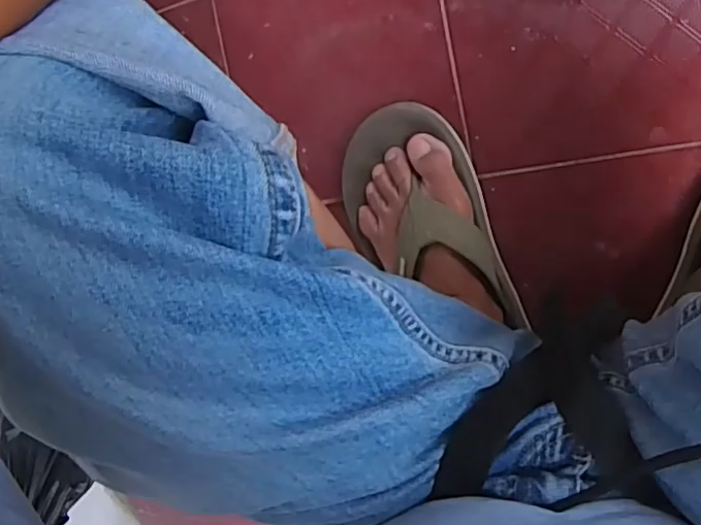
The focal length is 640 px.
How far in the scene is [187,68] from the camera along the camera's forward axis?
23.9cm

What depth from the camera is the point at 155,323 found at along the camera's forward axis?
0.197 m

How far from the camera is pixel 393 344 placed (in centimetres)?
26.6

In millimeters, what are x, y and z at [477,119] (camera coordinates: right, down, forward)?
(97, -111, 479)

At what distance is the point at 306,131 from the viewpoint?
53.6 cm

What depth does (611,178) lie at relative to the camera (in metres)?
0.466

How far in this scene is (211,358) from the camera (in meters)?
0.212

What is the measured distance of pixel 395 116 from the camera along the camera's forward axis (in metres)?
0.478

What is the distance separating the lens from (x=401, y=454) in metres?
0.291

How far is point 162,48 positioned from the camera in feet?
0.752

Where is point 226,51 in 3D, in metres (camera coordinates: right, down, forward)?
(-0.117, -0.172, 0.525)
